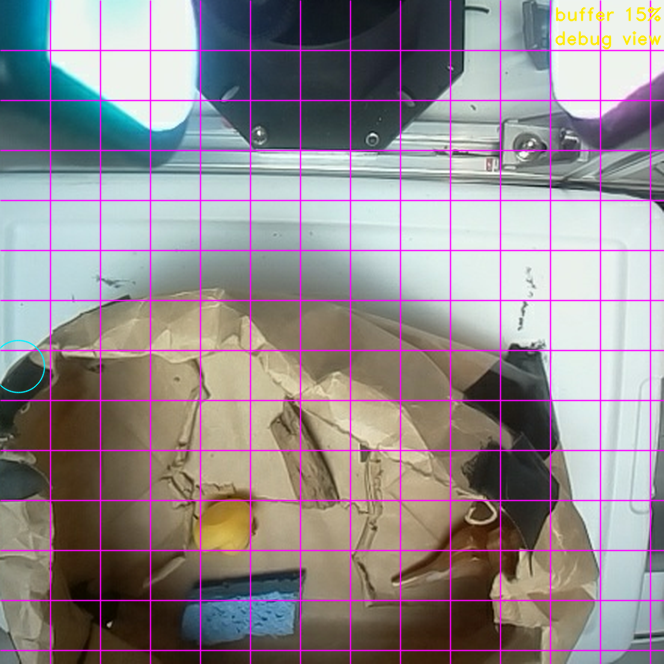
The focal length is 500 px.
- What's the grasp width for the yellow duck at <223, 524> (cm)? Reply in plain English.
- Somewhere near 3.3 cm.
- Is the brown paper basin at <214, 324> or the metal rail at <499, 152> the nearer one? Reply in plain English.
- The brown paper basin, it seems.
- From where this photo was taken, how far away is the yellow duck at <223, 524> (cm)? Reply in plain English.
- Around 26.4 cm.
